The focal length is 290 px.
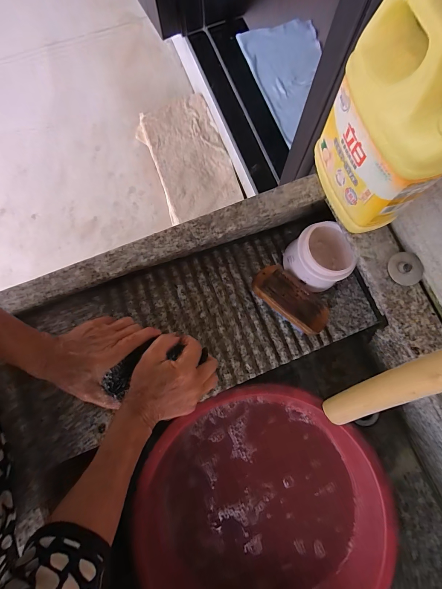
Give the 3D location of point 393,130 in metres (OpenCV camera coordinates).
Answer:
(0.160, -0.153, 0.273)

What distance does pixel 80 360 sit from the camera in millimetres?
351

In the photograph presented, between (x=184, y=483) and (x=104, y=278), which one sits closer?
(x=104, y=278)

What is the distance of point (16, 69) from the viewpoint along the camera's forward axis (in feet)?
4.687

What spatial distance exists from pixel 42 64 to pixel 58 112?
0.284 m

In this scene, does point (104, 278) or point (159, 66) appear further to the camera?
point (159, 66)

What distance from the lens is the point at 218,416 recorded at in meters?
0.511

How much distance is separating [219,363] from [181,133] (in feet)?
3.528

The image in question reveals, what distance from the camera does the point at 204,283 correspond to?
487mm

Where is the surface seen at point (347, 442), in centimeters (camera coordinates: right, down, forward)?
(22.5, 26.2, 52.1)

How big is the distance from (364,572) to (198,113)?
1419 mm

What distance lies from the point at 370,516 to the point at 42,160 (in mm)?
1643

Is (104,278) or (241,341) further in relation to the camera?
(241,341)

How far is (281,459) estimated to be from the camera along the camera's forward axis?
50.5 centimetres

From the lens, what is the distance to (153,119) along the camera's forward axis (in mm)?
1220

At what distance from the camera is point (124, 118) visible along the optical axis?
53.71 inches

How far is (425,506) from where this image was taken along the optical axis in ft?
1.755

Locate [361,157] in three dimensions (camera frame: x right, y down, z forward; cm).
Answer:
(14.9, -14.6, 31.2)

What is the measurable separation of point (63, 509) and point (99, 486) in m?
0.035

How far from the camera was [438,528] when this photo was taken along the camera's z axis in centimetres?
52.8

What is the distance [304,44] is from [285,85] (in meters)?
0.177

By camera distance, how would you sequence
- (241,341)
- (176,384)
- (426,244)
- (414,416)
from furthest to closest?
(414,416), (241,341), (426,244), (176,384)

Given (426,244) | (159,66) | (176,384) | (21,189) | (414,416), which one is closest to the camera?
(176,384)
